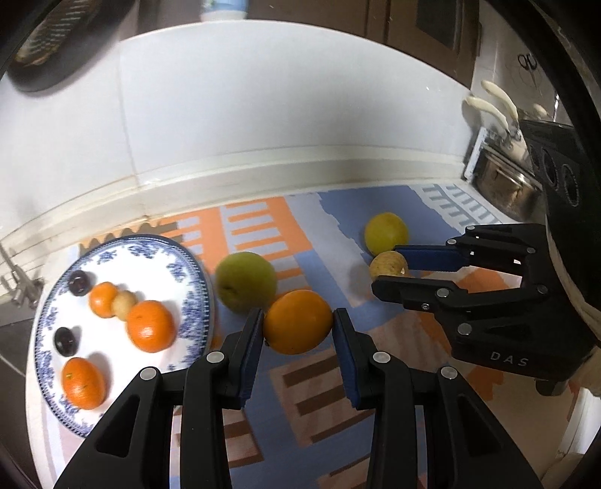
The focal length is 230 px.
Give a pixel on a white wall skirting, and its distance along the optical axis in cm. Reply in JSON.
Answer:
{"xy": [263, 169], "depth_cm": 29.7}

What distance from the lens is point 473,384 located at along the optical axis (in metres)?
0.135

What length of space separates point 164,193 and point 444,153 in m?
0.571

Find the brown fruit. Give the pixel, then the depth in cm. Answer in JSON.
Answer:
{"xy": [388, 263], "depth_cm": 15.2}

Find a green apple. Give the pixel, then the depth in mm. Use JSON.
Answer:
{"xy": [246, 281], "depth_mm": 158}

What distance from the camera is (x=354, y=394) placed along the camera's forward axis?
2.81 inches

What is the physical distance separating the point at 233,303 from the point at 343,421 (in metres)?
0.116

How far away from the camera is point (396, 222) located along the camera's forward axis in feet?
0.712

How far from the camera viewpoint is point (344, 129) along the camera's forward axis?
312 millimetres

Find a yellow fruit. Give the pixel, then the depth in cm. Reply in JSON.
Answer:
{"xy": [386, 232], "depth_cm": 21.4}

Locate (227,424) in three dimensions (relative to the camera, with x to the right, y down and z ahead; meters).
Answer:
(-0.046, 0.111, 0.118)

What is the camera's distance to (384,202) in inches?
12.88

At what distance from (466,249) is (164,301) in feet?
0.800

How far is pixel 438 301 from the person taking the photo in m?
0.108

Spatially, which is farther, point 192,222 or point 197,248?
point 192,222

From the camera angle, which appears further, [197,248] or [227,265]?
[197,248]

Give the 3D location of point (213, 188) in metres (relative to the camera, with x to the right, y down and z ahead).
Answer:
(-0.112, -0.090, 0.286)

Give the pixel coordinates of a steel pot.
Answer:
(503,184)

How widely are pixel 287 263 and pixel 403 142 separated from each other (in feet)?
1.104

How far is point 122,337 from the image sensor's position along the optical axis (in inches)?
5.70

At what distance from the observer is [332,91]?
261mm

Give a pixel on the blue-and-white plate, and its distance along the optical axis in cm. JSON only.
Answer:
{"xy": [188, 263], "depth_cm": 19.8}

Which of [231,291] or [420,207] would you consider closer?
[231,291]
